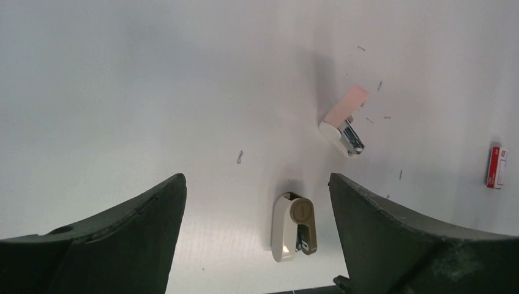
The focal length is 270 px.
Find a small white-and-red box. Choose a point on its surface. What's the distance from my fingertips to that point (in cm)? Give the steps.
Where the fingertips would meet: at (257, 180), depth ≈ 14.9 cm
Small white-and-red box: at (498, 155), depth ≈ 43.2 cm
Ahead = object depth - fingertip depth = 43.2 - 14.9 = 28.3 cm
Right of the fingertips ≈ 39.4 cm
Down from the fingertips ≈ -0.6 cm
Straight-line distance = √(ahead² + right² + down²) = √(28.3² + 39.4² + (-0.6)²) = 48.5 cm
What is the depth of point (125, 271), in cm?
8.2
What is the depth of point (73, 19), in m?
0.184
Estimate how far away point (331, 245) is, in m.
0.307
